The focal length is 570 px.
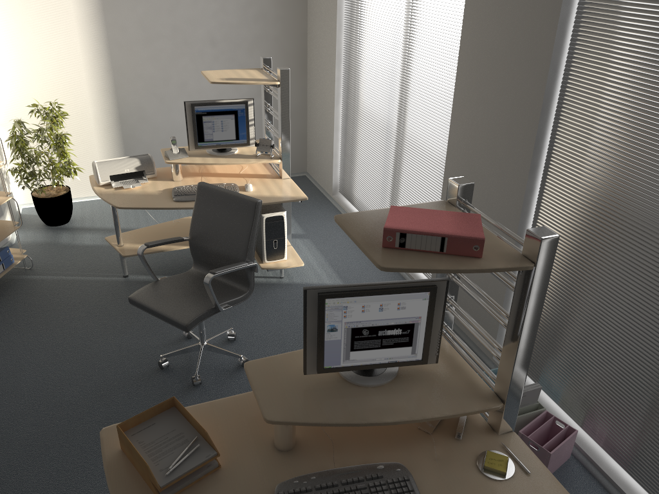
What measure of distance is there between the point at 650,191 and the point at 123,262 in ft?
11.8

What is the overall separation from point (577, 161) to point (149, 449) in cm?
231

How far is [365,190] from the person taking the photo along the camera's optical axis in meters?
5.28

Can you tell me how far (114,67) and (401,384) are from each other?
4.53 metres

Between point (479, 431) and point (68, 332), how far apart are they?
9.47ft

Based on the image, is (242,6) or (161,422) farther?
(242,6)

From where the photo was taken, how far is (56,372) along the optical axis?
350 centimetres

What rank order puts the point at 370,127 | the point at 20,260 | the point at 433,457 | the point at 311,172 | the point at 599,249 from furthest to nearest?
the point at 311,172 → the point at 370,127 → the point at 20,260 → the point at 599,249 → the point at 433,457

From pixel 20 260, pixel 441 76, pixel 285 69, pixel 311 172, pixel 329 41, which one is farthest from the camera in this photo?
pixel 311 172

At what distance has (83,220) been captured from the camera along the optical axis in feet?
17.7

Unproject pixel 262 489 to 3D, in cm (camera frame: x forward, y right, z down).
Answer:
(191, -22, 81)

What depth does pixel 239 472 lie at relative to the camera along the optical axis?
6.48ft

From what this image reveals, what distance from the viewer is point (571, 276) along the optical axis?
117 inches

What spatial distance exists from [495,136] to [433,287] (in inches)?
62.3

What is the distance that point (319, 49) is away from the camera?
564 centimetres

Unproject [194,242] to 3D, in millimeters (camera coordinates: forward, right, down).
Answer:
(3539, -836, -26)

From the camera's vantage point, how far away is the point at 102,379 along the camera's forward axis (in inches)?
136

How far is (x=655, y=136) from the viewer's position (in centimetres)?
238

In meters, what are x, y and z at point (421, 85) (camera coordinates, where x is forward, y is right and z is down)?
(4.05, 0.65, -1.14)

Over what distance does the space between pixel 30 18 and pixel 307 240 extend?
309 centimetres

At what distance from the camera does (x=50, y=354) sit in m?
3.65

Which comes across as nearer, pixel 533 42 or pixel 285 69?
pixel 533 42

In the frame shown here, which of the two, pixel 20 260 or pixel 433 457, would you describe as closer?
pixel 433 457
